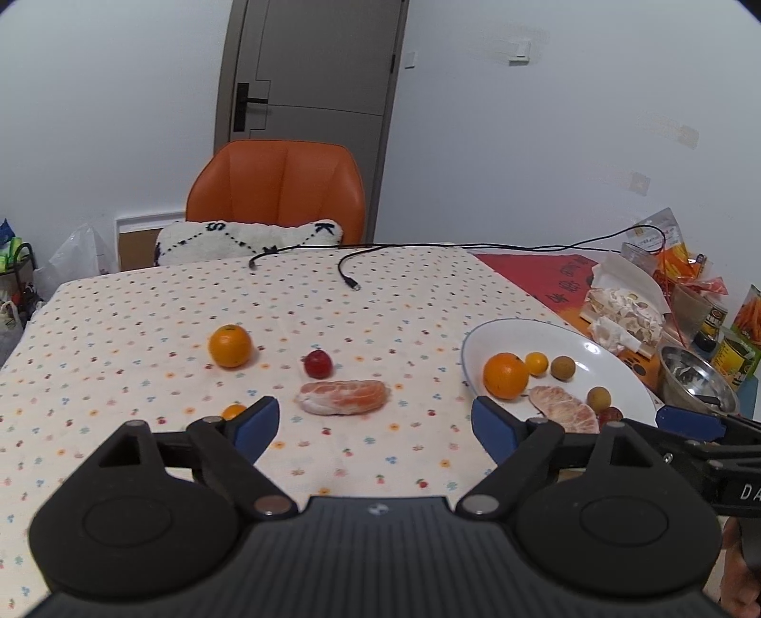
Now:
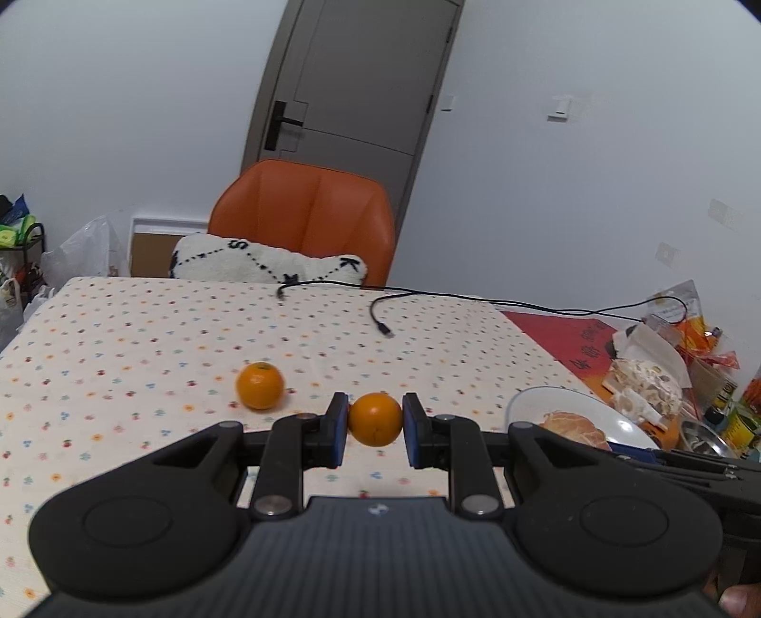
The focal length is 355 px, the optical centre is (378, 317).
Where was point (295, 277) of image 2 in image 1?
[274, 248]
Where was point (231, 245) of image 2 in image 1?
[209, 228]
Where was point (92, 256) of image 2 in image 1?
[81, 264]
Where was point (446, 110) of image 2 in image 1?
[410, 67]
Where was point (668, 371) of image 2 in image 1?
[645, 297]
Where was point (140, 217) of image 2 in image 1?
[122, 218]
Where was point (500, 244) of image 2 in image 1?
[477, 191]
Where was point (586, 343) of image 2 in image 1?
[565, 278]
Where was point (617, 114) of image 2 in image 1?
[577, 52]
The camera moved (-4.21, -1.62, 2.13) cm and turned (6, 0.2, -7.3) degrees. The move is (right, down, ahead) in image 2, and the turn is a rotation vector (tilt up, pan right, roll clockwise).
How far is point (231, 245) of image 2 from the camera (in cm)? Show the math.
Same point in image 1: (209, 228)
Lens distortion: too large to triangulate
Depth by eye ~ 77.1 cm
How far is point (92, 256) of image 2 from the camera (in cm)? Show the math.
Same point in image 1: (81, 264)
Lens distortion: too large to triangulate
Depth by eye ~ 107.5 cm
